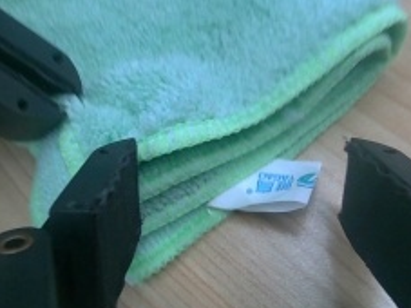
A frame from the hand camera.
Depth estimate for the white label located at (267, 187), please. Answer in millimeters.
119
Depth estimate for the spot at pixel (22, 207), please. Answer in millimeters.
136
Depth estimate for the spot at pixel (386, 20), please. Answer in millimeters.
116
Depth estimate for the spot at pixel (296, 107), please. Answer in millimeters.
117
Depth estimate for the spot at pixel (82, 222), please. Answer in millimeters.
64
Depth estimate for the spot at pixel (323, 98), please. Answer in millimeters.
123
